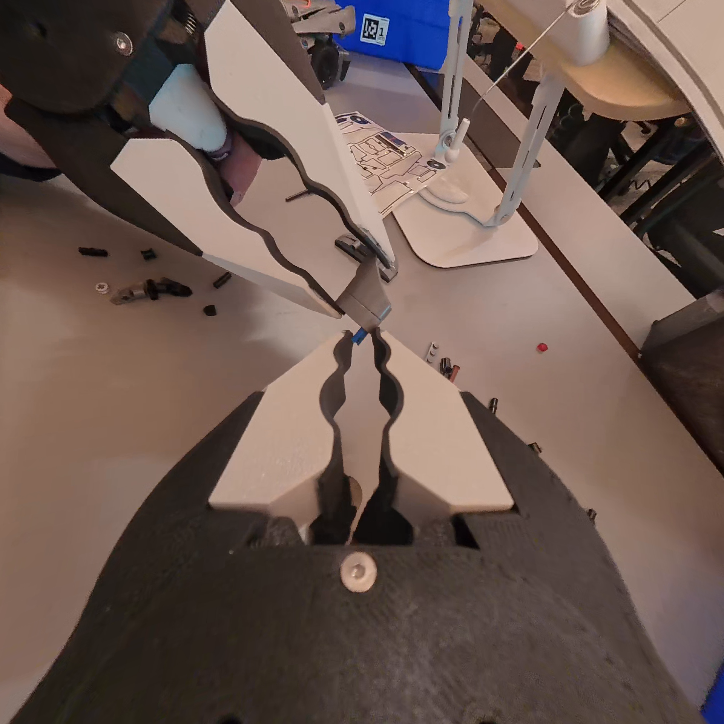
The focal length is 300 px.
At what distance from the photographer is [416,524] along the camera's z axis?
0.073 m

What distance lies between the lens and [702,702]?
184 millimetres

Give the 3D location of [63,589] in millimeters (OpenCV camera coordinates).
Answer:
(-144, 110, 147)

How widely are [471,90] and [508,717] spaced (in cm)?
73.4

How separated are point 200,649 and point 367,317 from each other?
0.384ft

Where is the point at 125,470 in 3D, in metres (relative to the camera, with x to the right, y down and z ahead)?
(-0.136, 0.062, 0.174)

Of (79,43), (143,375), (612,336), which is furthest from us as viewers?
(612,336)

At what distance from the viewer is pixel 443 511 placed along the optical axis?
0.209ft

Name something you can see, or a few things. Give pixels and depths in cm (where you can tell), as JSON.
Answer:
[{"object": "sticker sheet", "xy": [391, 164], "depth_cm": 36.2}, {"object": "blue pin", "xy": [358, 337]}]

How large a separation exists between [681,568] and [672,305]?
0.982 ft

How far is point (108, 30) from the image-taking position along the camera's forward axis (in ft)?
0.322

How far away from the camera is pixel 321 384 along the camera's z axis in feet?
0.317

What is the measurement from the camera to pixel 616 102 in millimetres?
165

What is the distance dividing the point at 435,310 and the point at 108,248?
0.892ft

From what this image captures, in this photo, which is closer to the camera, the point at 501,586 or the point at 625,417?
the point at 501,586

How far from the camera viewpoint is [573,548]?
0.185ft

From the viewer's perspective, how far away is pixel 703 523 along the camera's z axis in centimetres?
24.1

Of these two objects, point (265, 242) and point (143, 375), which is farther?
point (143, 375)
